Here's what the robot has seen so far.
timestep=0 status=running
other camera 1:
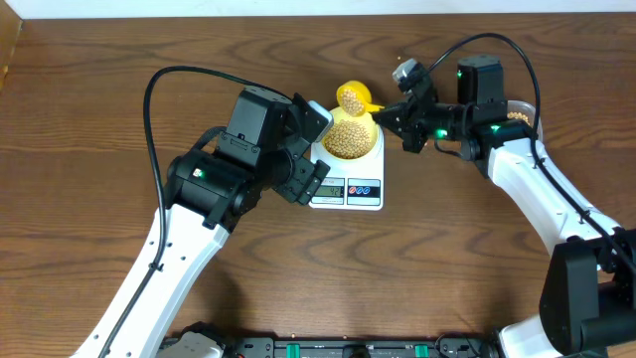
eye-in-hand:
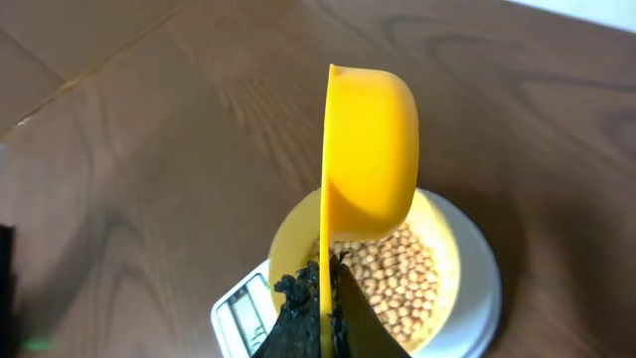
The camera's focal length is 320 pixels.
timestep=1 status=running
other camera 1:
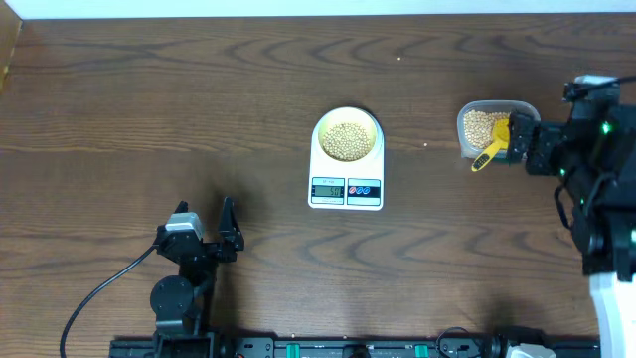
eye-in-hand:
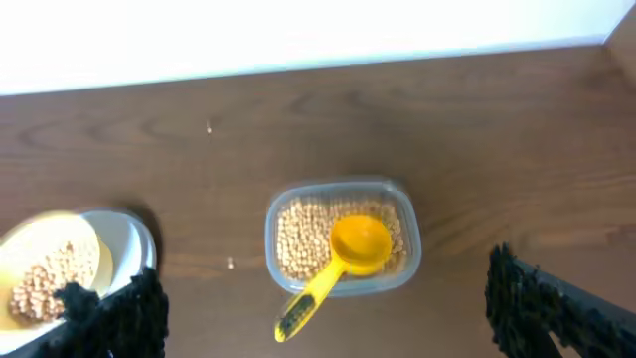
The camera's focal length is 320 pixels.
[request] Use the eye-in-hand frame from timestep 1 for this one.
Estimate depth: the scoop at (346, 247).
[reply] Around 13.5 inches.
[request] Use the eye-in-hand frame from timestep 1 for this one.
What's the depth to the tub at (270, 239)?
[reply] About 13.5 inches from the camera.
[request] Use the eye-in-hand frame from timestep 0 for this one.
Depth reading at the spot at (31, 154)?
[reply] I'd say 24.4 inches.
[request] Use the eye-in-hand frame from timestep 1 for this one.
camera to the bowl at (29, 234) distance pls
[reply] Somewhere near 13.7 inches.
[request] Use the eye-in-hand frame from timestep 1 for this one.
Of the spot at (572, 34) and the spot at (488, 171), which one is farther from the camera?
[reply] Looks like the spot at (572, 34).
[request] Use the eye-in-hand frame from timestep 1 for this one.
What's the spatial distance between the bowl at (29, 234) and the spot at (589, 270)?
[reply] Approximately 25.2 inches.
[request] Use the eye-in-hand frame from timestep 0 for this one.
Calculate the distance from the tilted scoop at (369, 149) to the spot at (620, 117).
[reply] About 11.8 inches apart.
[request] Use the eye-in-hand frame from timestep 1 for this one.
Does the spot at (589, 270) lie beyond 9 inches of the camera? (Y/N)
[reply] Y
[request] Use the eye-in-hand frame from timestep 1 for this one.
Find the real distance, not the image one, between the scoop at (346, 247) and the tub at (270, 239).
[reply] Approximately 3.2 inches.
